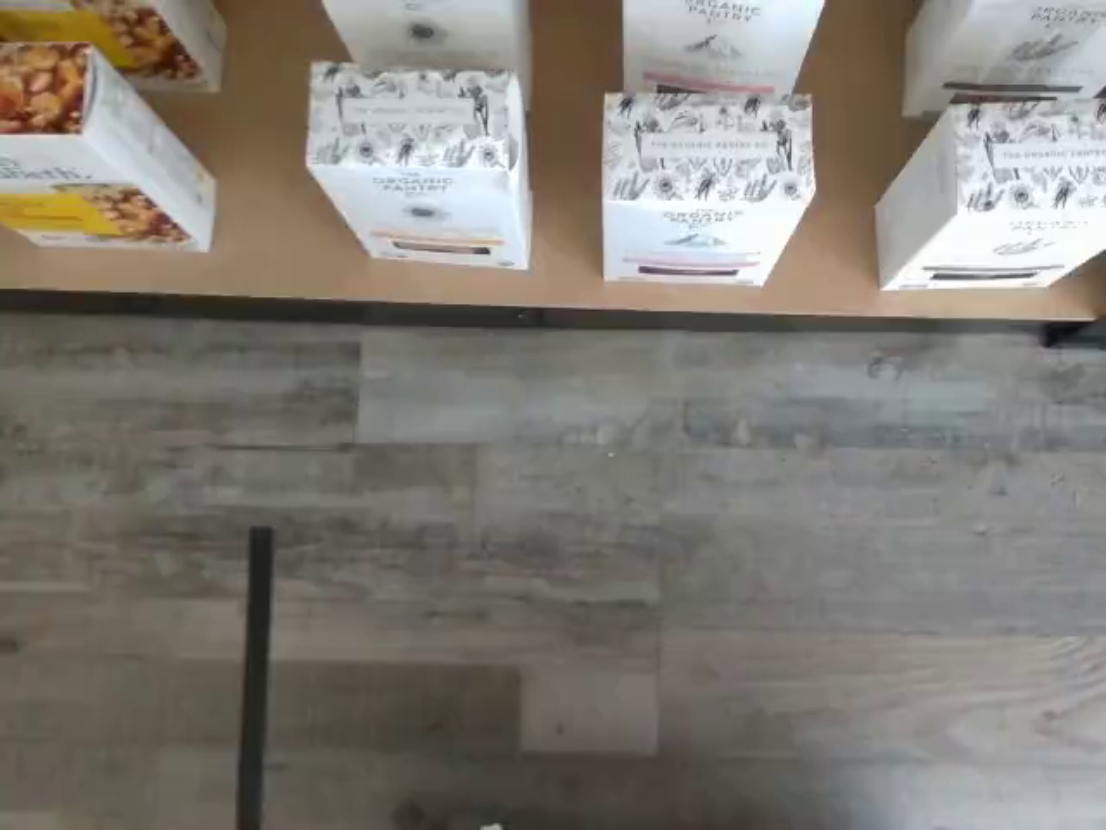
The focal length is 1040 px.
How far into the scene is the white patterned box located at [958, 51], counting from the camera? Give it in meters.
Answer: roughly 0.711 m
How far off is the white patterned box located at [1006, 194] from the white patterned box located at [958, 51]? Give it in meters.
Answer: roughly 0.174 m
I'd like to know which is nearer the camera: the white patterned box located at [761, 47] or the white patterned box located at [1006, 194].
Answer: the white patterned box located at [1006, 194]
